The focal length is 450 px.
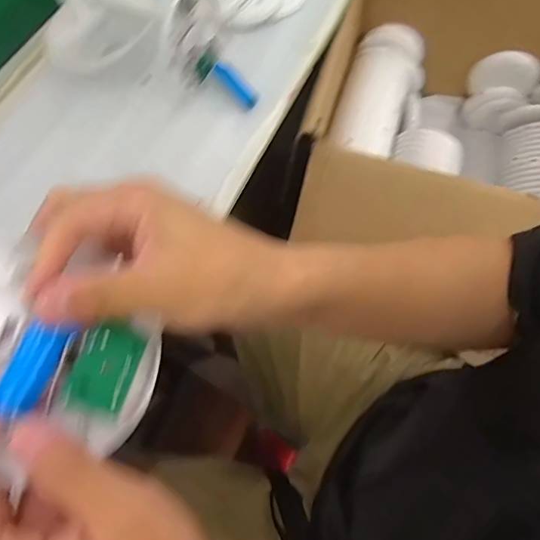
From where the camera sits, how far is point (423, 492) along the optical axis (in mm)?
309

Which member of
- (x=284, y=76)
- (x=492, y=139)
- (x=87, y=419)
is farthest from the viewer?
(x=492, y=139)

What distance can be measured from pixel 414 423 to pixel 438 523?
0.090m

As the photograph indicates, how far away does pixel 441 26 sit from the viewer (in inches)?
30.91

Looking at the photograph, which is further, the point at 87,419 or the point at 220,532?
the point at 220,532

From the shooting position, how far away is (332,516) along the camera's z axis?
395 millimetres

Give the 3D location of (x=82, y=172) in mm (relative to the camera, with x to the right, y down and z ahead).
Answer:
(-269, -140, 651)

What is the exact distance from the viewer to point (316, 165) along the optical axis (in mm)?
538

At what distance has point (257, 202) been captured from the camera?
0.753 meters

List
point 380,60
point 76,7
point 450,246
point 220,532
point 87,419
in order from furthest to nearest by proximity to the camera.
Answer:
point 380,60, point 76,7, point 220,532, point 450,246, point 87,419

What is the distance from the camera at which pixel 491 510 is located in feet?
0.799

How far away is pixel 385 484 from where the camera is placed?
349 mm

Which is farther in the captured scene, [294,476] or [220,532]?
[294,476]

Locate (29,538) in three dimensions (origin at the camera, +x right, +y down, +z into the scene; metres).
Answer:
(-0.089, 0.099, 0.166)

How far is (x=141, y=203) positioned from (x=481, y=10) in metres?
0.752

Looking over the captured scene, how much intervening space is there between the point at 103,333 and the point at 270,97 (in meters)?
0.445

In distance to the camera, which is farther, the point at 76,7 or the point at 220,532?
the point at 76,7

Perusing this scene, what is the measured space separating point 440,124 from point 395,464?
69.4cm

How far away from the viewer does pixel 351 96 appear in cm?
75.1

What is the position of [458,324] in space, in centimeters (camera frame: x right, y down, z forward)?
(13.3, 3.8, 31.9)

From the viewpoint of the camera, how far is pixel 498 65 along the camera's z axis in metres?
0.760

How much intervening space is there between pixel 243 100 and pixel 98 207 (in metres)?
0.345
